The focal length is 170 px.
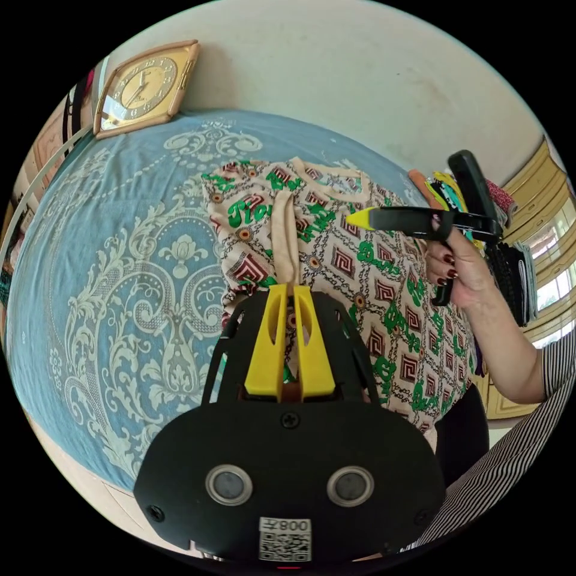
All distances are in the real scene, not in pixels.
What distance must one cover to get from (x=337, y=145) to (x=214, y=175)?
48.7cm

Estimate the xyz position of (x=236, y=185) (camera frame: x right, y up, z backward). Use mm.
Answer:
(-87, 177, -238)

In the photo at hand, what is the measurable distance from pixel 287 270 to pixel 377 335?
157 millimetres

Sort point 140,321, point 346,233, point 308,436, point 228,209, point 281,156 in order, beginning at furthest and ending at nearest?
point 281,156 > point 346,233 > point 228,209 > point 140,321 > point 308,436

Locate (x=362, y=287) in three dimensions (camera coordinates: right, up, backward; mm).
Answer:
(111, 8, -242)

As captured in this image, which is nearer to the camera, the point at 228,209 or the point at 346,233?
the point at 228,209

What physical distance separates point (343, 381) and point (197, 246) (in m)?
0.216

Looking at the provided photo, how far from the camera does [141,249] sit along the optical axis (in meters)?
0.168

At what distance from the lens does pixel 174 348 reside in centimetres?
14.8

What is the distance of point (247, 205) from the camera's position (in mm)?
226

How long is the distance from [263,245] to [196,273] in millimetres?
91

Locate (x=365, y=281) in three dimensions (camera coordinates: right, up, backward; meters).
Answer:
(0.122, 0.019, -0.252)

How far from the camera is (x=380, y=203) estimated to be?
367mm

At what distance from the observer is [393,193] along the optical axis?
1.438 feet

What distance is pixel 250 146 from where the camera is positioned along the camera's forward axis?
0.307m

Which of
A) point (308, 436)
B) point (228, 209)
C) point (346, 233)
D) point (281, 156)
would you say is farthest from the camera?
point (281, 156)

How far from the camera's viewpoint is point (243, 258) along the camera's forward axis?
0.185 metres

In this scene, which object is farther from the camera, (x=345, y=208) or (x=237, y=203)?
(x=345, y=208)

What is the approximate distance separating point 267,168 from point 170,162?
0.206 metres

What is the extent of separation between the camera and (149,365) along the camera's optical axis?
0.132 meters

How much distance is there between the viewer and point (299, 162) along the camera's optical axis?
305mm

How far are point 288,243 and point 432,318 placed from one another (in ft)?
1.120

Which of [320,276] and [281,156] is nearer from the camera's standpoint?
[320,276]
